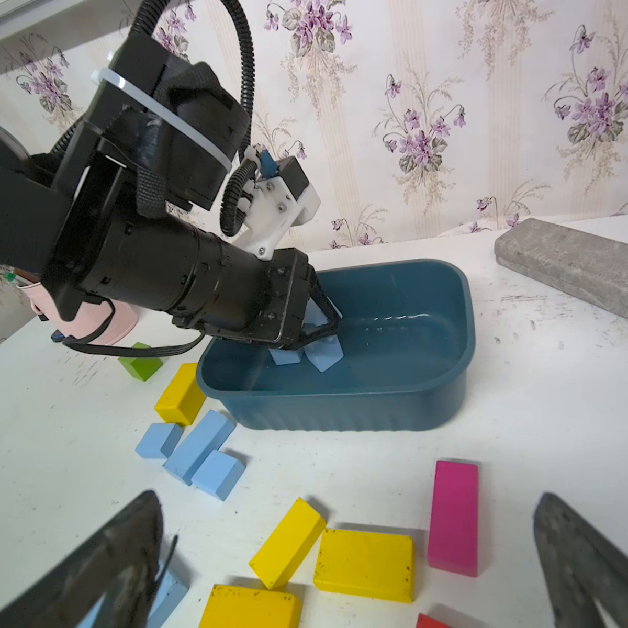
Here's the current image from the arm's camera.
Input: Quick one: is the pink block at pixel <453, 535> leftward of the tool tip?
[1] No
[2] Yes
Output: 1
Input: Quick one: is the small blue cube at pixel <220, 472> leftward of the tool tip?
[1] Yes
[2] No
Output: 1
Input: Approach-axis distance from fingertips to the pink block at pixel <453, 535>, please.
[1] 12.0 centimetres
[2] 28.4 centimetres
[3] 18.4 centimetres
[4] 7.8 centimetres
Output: 4
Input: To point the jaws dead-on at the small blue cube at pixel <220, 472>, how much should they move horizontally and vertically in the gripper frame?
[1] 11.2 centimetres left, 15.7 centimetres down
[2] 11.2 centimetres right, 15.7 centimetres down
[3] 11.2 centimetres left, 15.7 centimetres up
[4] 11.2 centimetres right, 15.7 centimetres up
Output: 1
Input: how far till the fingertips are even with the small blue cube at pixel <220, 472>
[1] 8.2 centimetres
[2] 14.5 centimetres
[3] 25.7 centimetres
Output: 2
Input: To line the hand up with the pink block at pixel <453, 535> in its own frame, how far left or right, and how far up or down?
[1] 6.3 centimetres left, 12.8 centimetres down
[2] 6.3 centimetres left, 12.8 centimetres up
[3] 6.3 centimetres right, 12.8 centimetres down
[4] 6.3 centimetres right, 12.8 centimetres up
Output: 3
